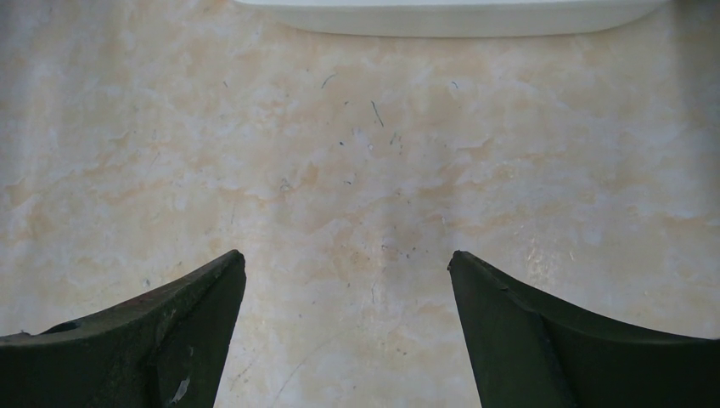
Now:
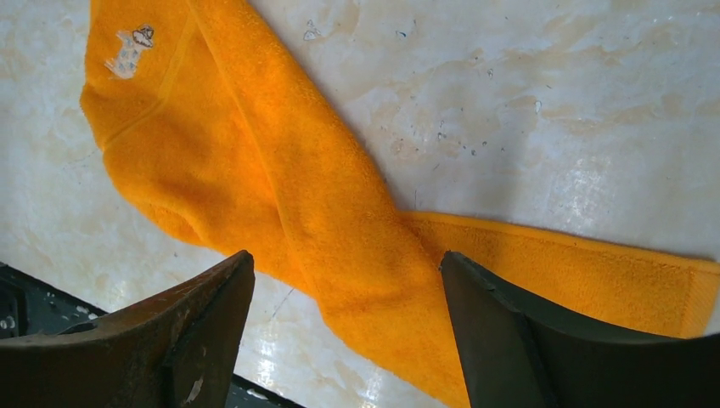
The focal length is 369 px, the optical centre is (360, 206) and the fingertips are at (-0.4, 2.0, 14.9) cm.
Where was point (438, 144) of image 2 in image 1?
[383, 252]
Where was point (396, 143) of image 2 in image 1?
[354, 255]
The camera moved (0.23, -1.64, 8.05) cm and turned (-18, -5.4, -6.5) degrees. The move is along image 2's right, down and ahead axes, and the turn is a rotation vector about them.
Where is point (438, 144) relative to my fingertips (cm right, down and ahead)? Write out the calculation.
Same point in image 1: (383, 252)
Lens distortion: small
Without the rotation = (383, 252) rotated by (18, 5.4, 6.5) degrees = (420, 139)
Parallax in x = 420 − 438 = -18 px
Pixels from centre = 420 − 360 = 60 px
Depth = (focal length × move right − pixels from centre × move ahead) / parallax = (369 × 0.23 − 60 × 8.05) / (-18) = (84.87 − 483) / (-18) = -398.13 / (-18) = 22.1 cm
Right of the camera = (x − centre x) × depth / focal length = (438 − 360) × 22.1 / 369 = 4.7 cm
Down from the camera = (y − centre y) × depth / focal length = (144 − 206) × 22.1 / 369 = -3.7 cm
Offset = (right, down, depth) − fingertips = (4.7, -3.7, 22.1) − (-0.4, 2.0, 14.9) = (5.1, -5.7, 7.2) cm
Between the fingers? no
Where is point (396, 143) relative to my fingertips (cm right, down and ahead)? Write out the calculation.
Same point in image 1: (354, 255)
Lens distortion: small
Without the rotation = (354, 255) rotated by (18, 5.4, 6.5) degrees = (390, 139)
Parallax in x = 390 − 396 = -6 px, too small to triangulate
Estimated depth ≈ 21.9 cm
Right of the camera = (x − centre x) × depth / focal length = (396 − 360) × 21.9 / 369 = 2.1 cm
Down from the camera = (y − centre y) × depth / focal length = (143 − 206) × 21.9 / 369 = -3.7 cm
Offset = (right, down, depth) − fingertips = (2.1, -3.7, 21.9) − (-0.4, 2.0, 14.9) = (2.5, -5.7, 7.0) cm
Between the fingers? no
